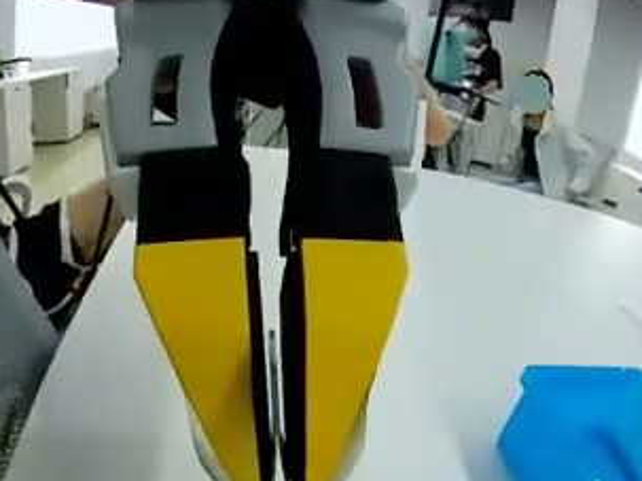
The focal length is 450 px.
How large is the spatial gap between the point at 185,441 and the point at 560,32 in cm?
494.3

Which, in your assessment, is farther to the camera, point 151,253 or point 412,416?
point 412,416

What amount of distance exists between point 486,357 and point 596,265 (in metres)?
0.380

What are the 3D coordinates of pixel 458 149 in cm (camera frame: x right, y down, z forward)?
(75.2, -52.5, 236.9)

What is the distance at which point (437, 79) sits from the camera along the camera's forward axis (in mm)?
1905

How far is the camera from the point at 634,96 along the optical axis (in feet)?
11.981

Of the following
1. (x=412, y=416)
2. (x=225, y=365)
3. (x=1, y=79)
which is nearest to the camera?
(x=225, y=365)

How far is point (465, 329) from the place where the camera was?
0.339 metres

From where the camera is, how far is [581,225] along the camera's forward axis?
75.1cm

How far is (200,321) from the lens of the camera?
72mm

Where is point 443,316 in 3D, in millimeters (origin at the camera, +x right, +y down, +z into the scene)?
(100, 59, 351)

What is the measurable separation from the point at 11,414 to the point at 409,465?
0.239 meters

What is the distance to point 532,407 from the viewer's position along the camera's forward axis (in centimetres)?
20.2

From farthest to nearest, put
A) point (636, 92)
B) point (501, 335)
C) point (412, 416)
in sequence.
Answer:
point (636, 92)
point (501, 335)
point (412, 416)

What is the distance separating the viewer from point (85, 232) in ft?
2.417

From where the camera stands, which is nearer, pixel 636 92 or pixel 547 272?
pixel 547 272

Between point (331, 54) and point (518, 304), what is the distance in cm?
36.0

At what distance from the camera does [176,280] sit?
0.073 m

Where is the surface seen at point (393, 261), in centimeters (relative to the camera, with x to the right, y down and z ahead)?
(1.3, 0.4, 8.1)

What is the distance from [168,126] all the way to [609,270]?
2.165 ft

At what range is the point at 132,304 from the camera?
0.974ft

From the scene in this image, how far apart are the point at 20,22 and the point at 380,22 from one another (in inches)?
208.48

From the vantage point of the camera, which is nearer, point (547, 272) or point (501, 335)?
point (501, 335)
